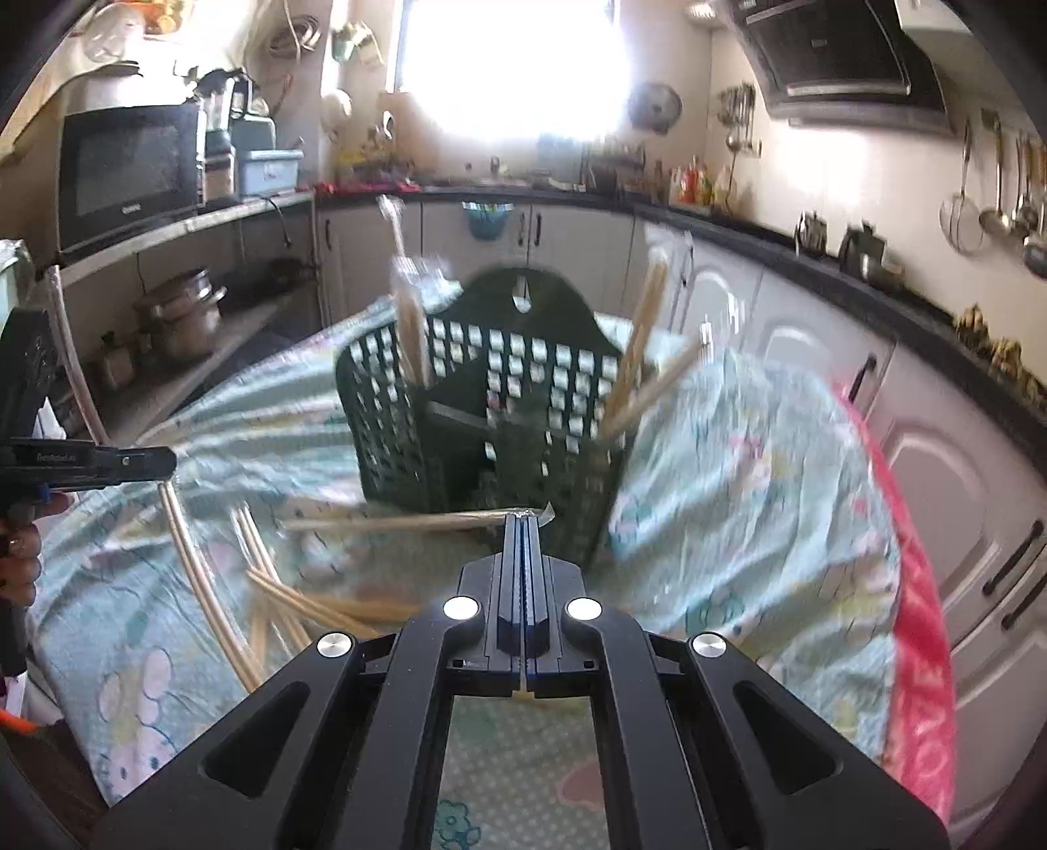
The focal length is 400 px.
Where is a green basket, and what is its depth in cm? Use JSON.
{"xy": [503, 426], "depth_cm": 19.1}
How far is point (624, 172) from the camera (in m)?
1.639
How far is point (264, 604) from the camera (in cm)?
19.1
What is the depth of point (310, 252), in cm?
131.3
